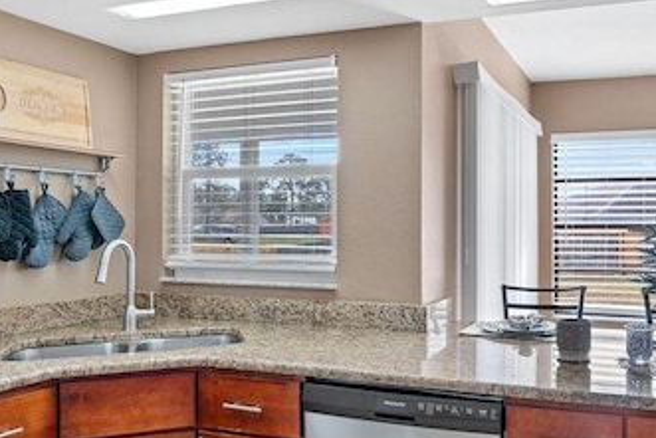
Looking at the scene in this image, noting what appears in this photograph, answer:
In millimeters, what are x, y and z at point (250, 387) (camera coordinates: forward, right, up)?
(2258, -248, -573)

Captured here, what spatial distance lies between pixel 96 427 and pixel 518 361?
1409mm

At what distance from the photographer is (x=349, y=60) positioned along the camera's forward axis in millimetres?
3000

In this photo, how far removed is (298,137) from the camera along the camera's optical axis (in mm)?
3157

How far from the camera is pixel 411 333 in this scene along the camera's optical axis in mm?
2741

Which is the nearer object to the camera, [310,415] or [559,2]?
[310,415]

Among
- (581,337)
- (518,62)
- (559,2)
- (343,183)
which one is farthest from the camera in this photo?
(518,62)

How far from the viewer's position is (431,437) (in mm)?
1915

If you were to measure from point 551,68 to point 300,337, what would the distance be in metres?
3.00

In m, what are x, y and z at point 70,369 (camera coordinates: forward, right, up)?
(2.23, -0.80, -0.48)

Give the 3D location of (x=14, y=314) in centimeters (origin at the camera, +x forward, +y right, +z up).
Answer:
(299, -129, -41)

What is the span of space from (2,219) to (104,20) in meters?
0.94

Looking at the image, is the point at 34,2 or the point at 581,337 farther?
the point at 34,2

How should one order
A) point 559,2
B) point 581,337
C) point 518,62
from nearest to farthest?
point 581,337 < point 559,2 < point 518,62

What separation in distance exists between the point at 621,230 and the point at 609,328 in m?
2.03

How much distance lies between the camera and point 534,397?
69.5 inches

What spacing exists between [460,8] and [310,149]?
960mm

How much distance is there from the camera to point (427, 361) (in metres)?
2.16

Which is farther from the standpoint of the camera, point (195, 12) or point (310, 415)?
point (195, 12)

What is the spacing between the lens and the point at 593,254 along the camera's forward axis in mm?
4827

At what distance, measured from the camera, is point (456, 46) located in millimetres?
3223

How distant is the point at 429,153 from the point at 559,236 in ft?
8.35

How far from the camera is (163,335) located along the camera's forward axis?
294 centimetres
